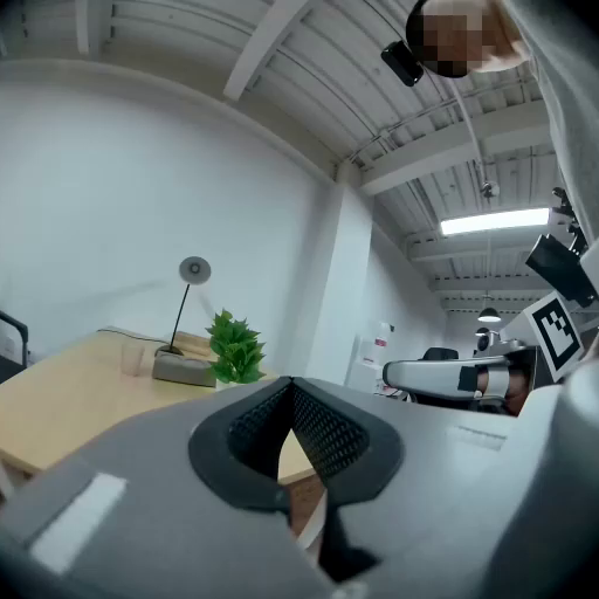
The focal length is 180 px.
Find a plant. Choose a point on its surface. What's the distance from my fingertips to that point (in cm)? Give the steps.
Where the fingertips would meet: pixel (300, 377), depth ≈ 11.0 cm
Plant: pixel (236, 348), depth ≈ 48.6 cm
Forward = object depth − fingertip depth = 48.6 − 11.0 = 37.6 cm
Right of the fingertips ≈ -15.6 cm
Down from the fingertips ≈ 9.5 cm
Distance = √(forward² + right² + down²) = √(37.6² + (-15.6)² + 9.5²) = 41.8 cm
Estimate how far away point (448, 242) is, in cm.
234.6
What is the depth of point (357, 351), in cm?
185.4
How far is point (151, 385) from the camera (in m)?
0.43
